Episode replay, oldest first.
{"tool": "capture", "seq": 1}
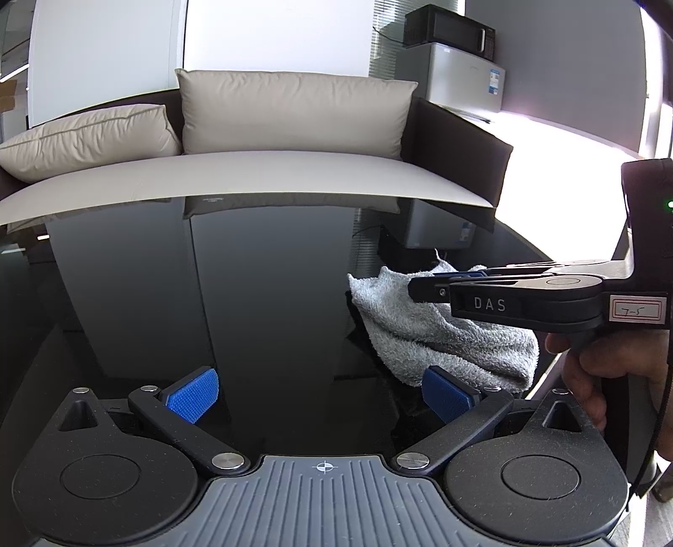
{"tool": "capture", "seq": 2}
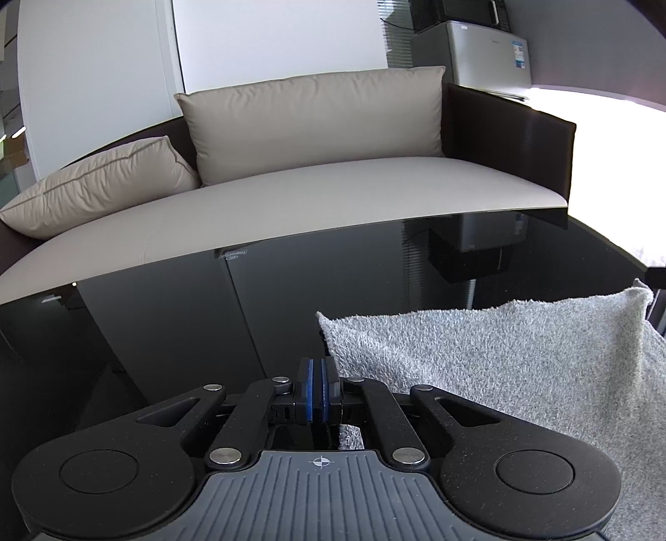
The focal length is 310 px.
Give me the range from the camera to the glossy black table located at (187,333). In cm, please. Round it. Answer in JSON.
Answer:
{"result_cm": 25}
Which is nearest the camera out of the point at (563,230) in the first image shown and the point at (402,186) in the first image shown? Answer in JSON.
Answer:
{"result": "point at (402,186) in the first image shown"}
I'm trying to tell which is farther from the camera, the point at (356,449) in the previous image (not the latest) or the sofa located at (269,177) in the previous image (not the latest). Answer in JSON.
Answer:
{"result": "sofa located at (269,177) in the previous image (not the latest)"}
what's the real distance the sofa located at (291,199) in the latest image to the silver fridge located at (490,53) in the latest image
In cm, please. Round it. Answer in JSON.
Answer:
{"result_cm": 124}
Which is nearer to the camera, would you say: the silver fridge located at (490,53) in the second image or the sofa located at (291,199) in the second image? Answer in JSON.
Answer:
{"result": "sofa"}
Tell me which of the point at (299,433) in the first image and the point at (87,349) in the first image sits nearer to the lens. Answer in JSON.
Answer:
{"result": "point at (299,433) in the first image"}
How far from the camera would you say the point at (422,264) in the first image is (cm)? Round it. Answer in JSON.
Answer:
{"result_cm": 37}
